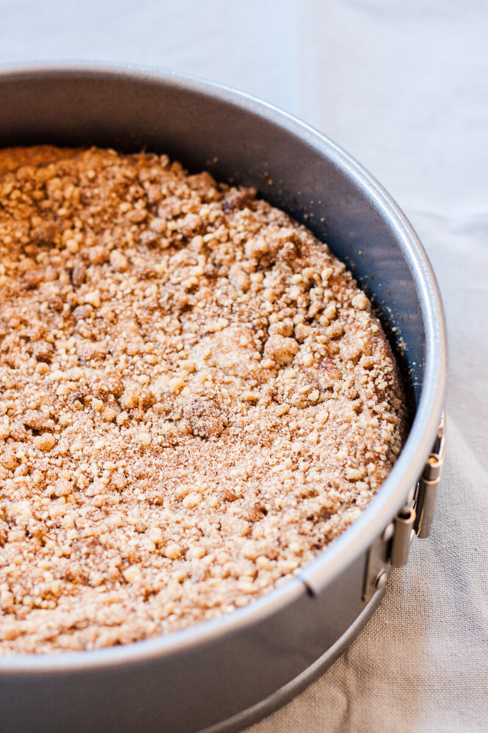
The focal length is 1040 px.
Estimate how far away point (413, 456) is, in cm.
26.5
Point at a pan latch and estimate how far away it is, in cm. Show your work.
Location: (407, 522)
Opposite edges: (366, 601), (443, 415)
Apparent size = sqrt((443 - 366)^2 + (601 - 415)^2) = 201 px
True size: about 5.4 cm
Distance from the camera = focal length * true size / apparent size = 1040 * 5.4 / 201 = 27.9 cm
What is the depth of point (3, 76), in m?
0.36
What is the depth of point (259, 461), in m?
0.31
